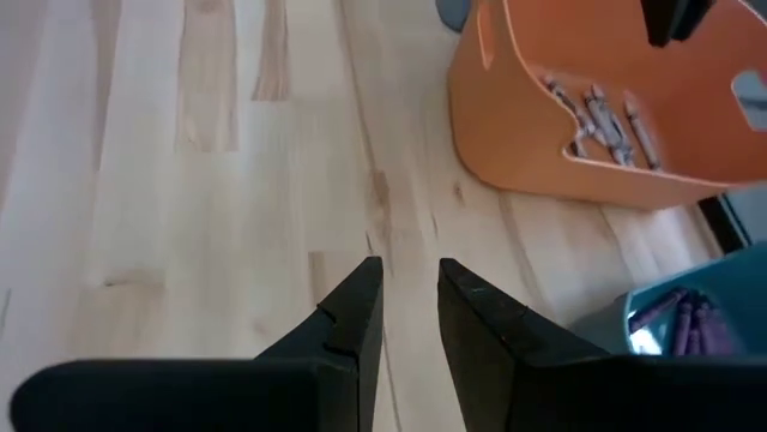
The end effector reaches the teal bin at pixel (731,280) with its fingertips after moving 27.9 cm to the right, 10.7 cm down and 18.4 cm forward.
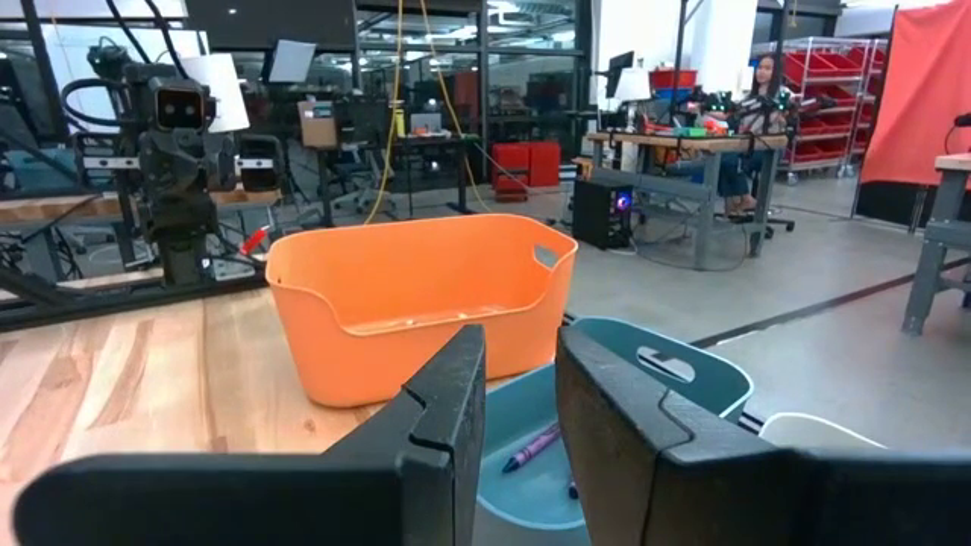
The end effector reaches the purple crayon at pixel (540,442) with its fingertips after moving 2.9 cm to the right, 17.4 cm down and 18.0 cm forward.
